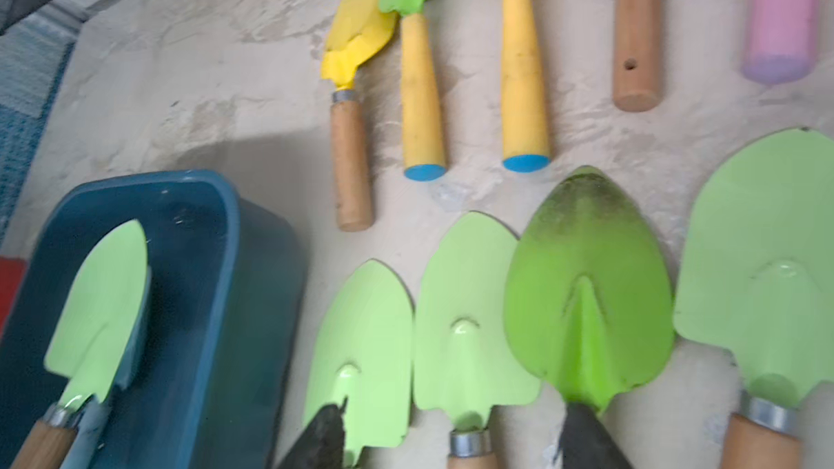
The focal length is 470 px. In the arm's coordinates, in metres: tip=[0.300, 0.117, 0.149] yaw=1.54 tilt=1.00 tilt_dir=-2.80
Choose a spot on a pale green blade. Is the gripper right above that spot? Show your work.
Pale green blade: pixel (794, 285)
Spot straight below the gripper: (608, 423)
Gap right in the picture ≈ 0.078 m
Gap up in the picture ≈ 0.045 m
Picture right, in the arm's axes = (cos(yaw), sin(yaw)) = (cos(1.54), sin(1.54)) = (0.031, 1.000)
Picture up, in the arm's axes = (-sin(yaw), cos(yaw)) = (-1.000, 0.031)
Move = gap right × picture right + gap up × picture up = 0.078 × (0.031, 1.000) + 0.045 × (-1.000, 0.031) = (-0.043, 0.079) m
Target = tip + move = (0.300, 0.117) + (-0.043, 0.079) = (0.257, 0.196) m
Length of the move = √((-0.043)² + 0.079²) = 0.090 m
Lined up (within 0.02 m)? 0.090 ≥ 0.02, so no
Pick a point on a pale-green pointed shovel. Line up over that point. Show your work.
Pale-green pointed shovel: pixel (472, 376)
Spot straight below the gripper: (608, 423)
Gap right in the picture ≈ -0.059 m
Gap up in the picture ≈ 0.018 m
Picture right, in the arm's axes = (cos(yaw), sin(yaw)) = (cos(1.54), sin(1.54)) = (0.031, 1.000)
Picture up, in the arm's axes = (-sin(yaw), cos(yaw)) = (-1.000, 0.031)
Move = gap right × picture right + gap up × picture up = -0.059 × (0.031, 1.000) + 0.018 × (-1.000, 0.031) = (-0.020, -0.058) m
Target = tip + move = (0.300, 0.117) + (-0.020, -0.058) = (0.280, 0.059) m
Length of the move = √((-0.020)² + (-0.058)²) = 0.061 m
Lined up before moving (within 0.02 m)? 0.061 ≥ 0.02, so no
